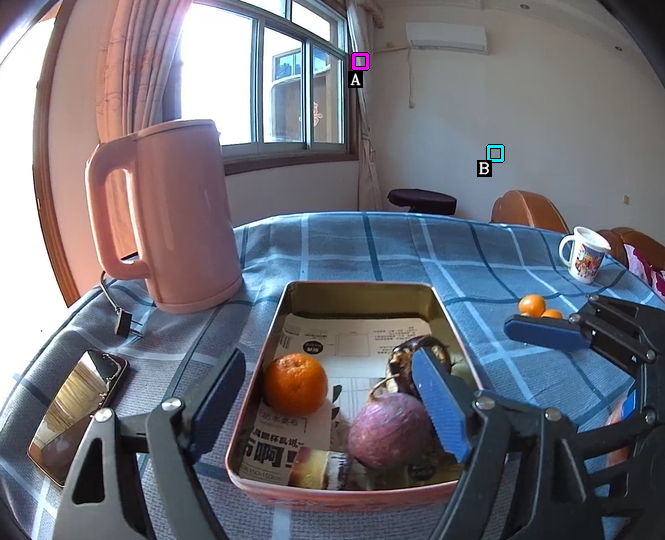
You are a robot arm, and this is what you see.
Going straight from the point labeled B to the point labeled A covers 1477 mm.
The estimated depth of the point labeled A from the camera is 1728 mm.
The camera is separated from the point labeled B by 1905 mm.
